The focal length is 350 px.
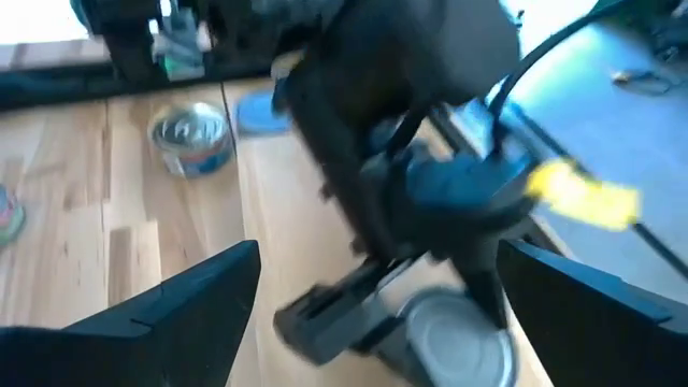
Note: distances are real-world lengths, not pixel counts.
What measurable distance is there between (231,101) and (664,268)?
183.3cm

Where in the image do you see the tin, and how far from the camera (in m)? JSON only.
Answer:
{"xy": [452, 335], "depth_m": 0.244}

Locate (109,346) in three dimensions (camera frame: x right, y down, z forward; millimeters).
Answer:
(-34, 22, 49)

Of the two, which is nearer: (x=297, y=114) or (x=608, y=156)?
(x=297, y=114)

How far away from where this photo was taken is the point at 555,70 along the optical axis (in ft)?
7.803

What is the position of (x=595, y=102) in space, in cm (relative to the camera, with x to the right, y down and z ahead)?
(155.1, -57.1, 217.5)

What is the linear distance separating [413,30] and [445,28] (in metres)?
0.012

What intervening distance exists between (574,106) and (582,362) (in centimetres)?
252.0

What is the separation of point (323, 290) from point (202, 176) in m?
0.281

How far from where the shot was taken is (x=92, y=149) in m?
0.414

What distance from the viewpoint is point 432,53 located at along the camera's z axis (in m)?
0.124

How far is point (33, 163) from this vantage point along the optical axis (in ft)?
1.284

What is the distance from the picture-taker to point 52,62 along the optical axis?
478mm

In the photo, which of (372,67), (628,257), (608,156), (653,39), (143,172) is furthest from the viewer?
(653,39)

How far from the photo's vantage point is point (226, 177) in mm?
406

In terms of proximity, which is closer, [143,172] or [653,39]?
[143,172]

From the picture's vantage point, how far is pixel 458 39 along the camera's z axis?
12.8cm

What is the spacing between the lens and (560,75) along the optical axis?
2.344 meters
